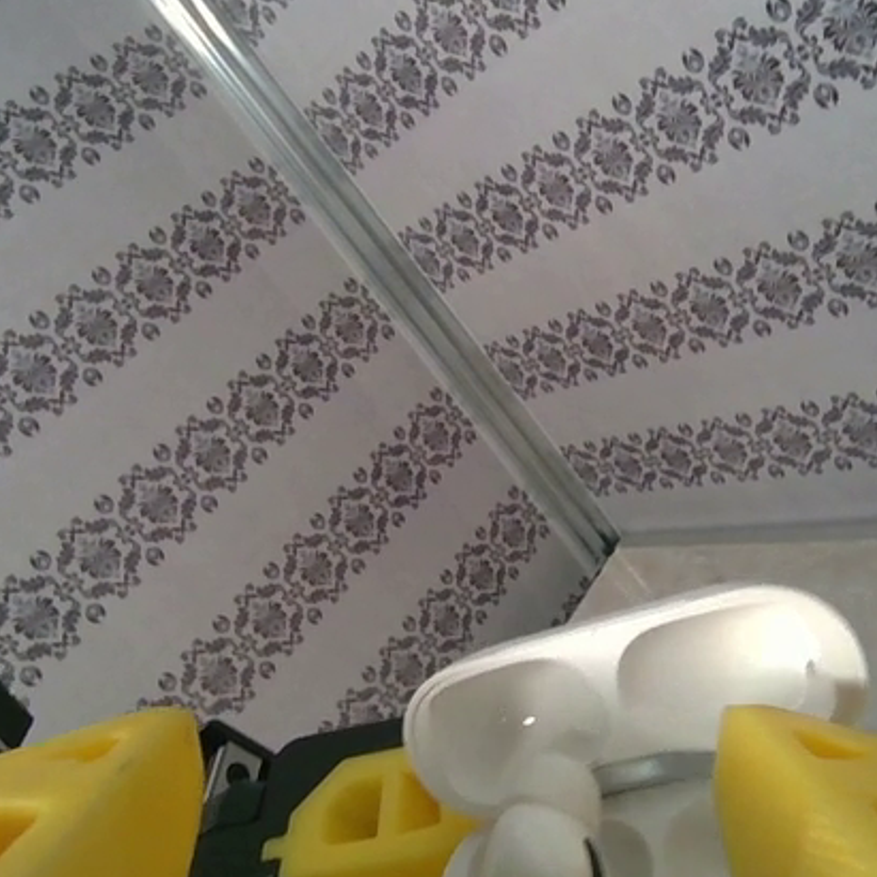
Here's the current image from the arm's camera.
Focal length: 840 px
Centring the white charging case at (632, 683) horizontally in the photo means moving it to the left.
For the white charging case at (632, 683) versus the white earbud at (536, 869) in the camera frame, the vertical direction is up.
